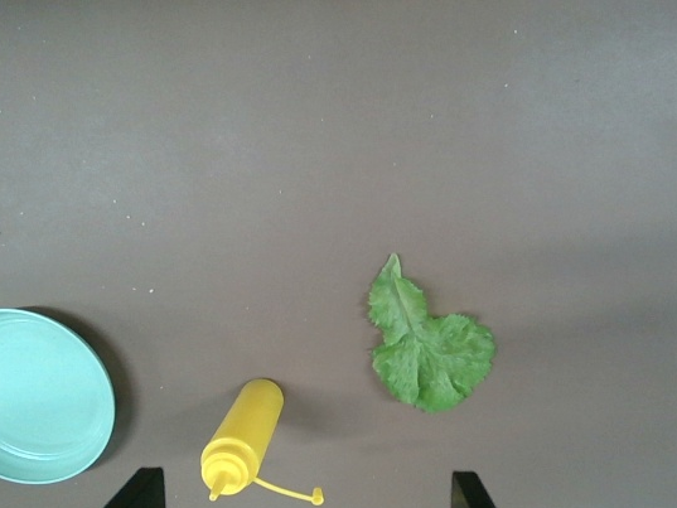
(1) In this picture, the green lettuce leaf seen at (x=433, y=359) is left of the gripper or right?
Solution: For the green lettuce leaf seen at (x=433, y=359), it's right.
(2) Determine the left-right offset of the yellow squeeze bottle seen at (x=233, y=454) from the fingertips.
Solution: 0.075 m left to line up with the yellow squeeze bottle seen at (x=233, y=454).
(3) Would moving the gripper 0.2 m in its pointing direction leave it still before the green lettuce leaf seen at (x=433, y=359)?
Solution: Yep.
(4) How far forward until the jaws are level with the yellow squeeze bottle seen at (x=233, y=454)?
Solution: 0.212 m more.
